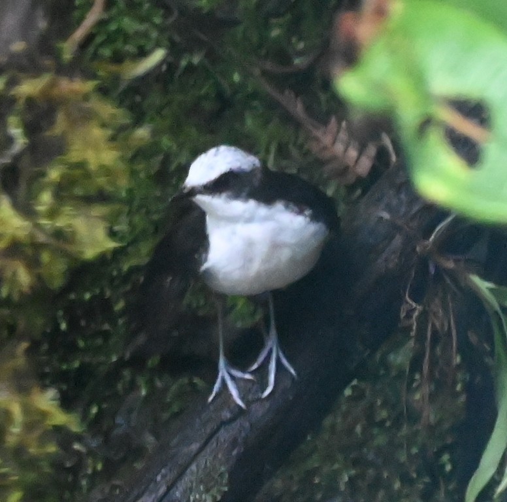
How wide does the hand have to open to take the white-capped dipper? [cm] 5.7 cm
Let me know the depth of the white-capped dipper. [cm] 42.6 cm
